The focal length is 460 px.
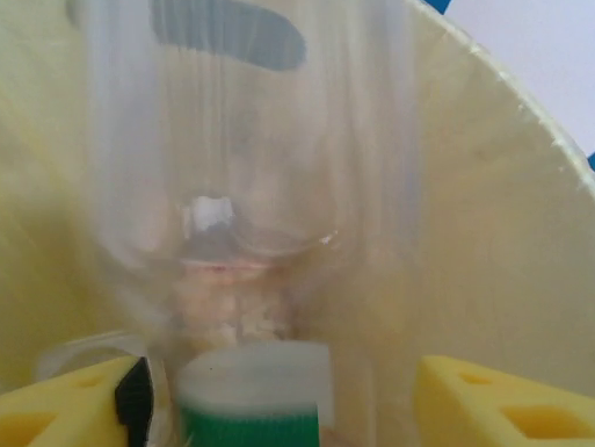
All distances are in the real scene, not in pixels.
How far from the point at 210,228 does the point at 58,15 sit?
0.318ft

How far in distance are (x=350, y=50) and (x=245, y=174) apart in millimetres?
65

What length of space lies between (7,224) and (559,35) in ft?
0.860

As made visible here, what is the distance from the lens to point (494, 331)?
142mm

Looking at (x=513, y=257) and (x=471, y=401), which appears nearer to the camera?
(x=471, y=401)

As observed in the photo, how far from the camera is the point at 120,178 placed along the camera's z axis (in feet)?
0.592

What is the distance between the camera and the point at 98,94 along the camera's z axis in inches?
6.89

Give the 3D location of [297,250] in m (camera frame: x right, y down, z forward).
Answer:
(0.000, 0.011, 0.193)

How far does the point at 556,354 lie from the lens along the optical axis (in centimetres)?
12.0

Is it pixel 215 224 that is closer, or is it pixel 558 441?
pixel 558 441

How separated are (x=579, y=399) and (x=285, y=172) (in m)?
0.136

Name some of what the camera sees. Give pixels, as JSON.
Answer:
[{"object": "blurred clear bottle", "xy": [249, 164]}, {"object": "green cap", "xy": [249, 442]}]

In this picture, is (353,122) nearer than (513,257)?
No

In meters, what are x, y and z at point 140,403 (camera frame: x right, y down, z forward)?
(-0.031, 0.035, 0.088)

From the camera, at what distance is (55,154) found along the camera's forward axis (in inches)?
7.15

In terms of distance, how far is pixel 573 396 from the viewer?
7.4cm

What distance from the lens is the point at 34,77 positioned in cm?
17.2

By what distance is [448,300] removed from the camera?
16.2 cm
